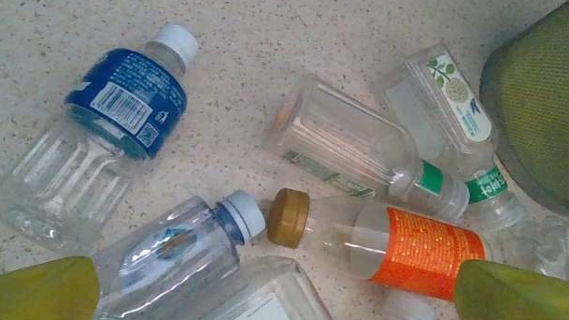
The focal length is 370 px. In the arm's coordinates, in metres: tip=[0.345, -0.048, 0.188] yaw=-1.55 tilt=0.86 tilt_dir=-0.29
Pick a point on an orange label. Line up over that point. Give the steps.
Orange label: pixel (426, 252)
Where the gripper would land: (200, 272)
Offset right in the picture ≈ 0.148 m
Offset up in the picture ≈ 0.013 m
Picture right, in the arm's axes = (cos(yaw), sin(yaw)) = (cos(-1.55), sin(-1.55)) = (0.021, -1.000)
Picture up, in the arm's axes = (-sin(yaw), cos(yaw)) = (1.000, 0.021)
Move = offset right × picture right + offset up × picture up = 0.148 × (0.021, -1.000) + 0.013 × (1.000, 0.021) = (0.016, -0.148) m
Goal = tip + move = (0.345, -0.048) + (0.016, -0.148) = (0.361, -0.196) m
Length of the move = √(0.016² + (-0.148)²) = 0.149 m
Already lined up (within 0.02 m)? 0.149 ≥ 0.02, so no
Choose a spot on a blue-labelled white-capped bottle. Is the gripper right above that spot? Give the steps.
Blue-labelled white-capped bottle: pixel (59, 195)
Where the gripper would land: (200, 272)
Offset right in the picture ≈ -0.084 m
Offset up in the picture ≈ 0.042 m
Picture right, in the arm's axes = (cos(yaw), sin(yaw)) = (cos(-1.55), sin(-1.55)) = (0.021, -1.000)
Picture up, in the arm's axes = (-sin(yaw), cos(yaw)) = (1.000, 0.021)
Move = offset right × picture right + offset up × picture up = -0.084 × (0.021, -1.000) + 0.042 × (1.000, 0.021) = (0.040, 0.085) m
Goal = tip + move = (0.345, -0.048) + (0.040, 0.085) = (0.385, 0.037) m
Length of the move = √(0.040² + 0.085²) = 0.094 m
Lined up (within 0.02 m)? 0.094 ≥ 0.02, so no
